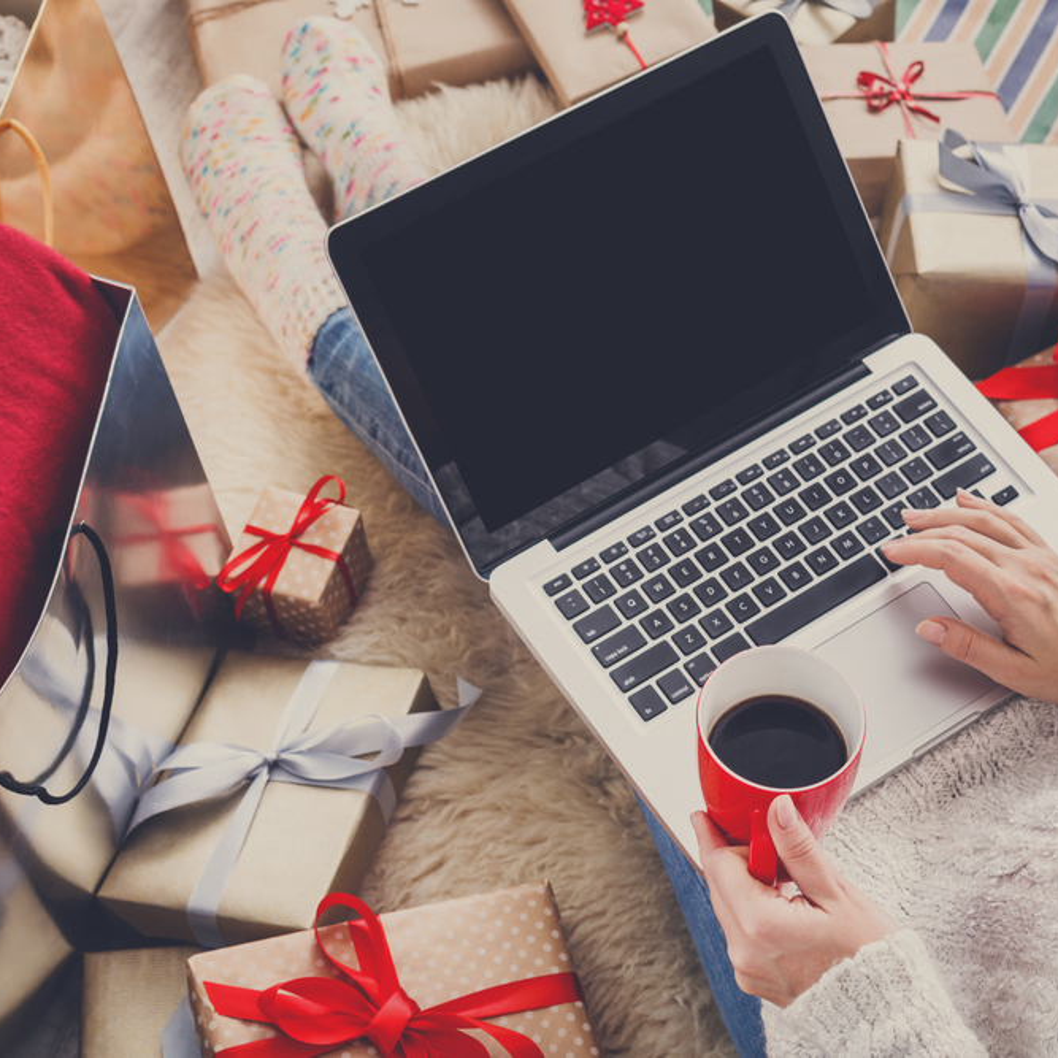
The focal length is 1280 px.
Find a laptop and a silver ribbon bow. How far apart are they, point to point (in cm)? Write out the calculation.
Laptop: at (690, 408), depth ≈ 71.2 cm
Silver ribbon bow: at (286, 766), depth ≈ 73.5 cm
Difference across the image ≈ 30.6 cm
Depth difference = 73.5 - 71.2 = 2.3 cm
Straight-line distance = sqrt(difference across the image^2 + depth difference^2) = sqrt(30.6^2 + 2.3^2) = 30.7 cm
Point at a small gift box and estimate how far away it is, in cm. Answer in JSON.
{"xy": [276, 801], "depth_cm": 73.0}
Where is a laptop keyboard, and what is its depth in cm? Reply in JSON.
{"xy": [765, 546], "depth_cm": 70.0}
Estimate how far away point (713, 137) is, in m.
0.669
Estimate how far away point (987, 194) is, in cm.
86.9
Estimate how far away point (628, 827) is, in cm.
79.8
